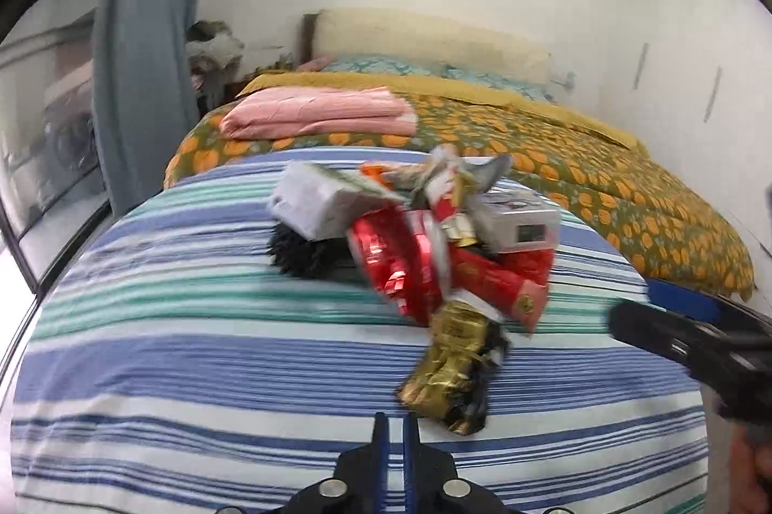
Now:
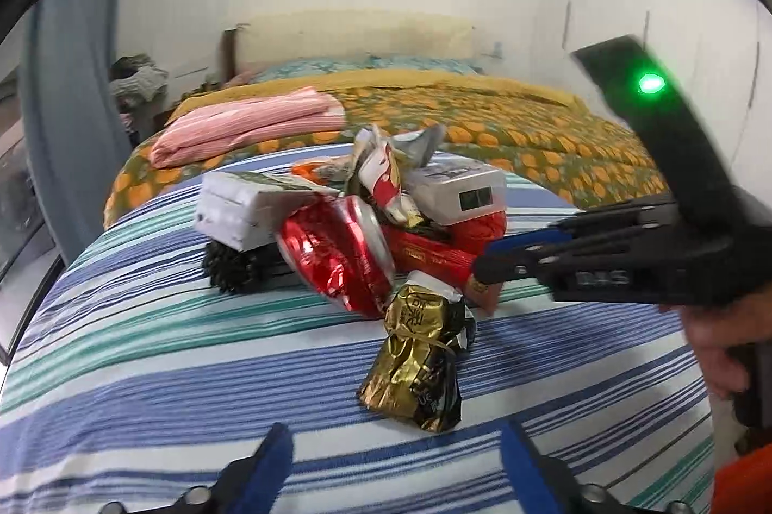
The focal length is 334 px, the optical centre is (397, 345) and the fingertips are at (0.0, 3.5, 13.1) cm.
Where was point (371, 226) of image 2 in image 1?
[437, 241]
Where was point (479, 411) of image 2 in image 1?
[501, 426]
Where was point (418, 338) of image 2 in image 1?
[457, 349]
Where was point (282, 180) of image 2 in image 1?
[356, 181]
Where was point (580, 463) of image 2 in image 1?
[577, 492]
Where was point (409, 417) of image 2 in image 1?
[439, 418]
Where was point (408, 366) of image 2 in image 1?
[445, 372]
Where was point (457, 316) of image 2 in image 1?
[496, 335]
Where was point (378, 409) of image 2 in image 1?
[412, 406]
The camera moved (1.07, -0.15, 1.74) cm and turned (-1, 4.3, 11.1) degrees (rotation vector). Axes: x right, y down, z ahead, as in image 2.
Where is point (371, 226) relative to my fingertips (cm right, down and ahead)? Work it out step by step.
In image 1: (437, 241)
Lens distortion: too large to triangulate
Depth by eye ≈ 17.6 cm
Right of the camera ≈ -1.4 cm
Down from the camera ≈ -6.5 cm
From the fingertips = (right, down, depth) - fingertips = (-1.4, -6.5, 17.6) - (0.0, 3.5, 13.1) = (-1.4, -10.0, 4.5) cm
Between the fingers? no
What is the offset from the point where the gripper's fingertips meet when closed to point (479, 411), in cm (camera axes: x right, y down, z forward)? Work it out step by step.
In image 1: (501, 426)
Lens distortion: too large to triangulate
Depth by eye ≈ 16.5 cm
Right of the camera ≈ 4.2 cm
Down from the camera ≈ 3.4 cm
From the fingertips = (right, down, depth) - fingertips = (4.2, 3.4, 16.5) - (0.0, 3.5, 13.1) = (4.2, -0.1, 3.4) cm
Between the fingers? no
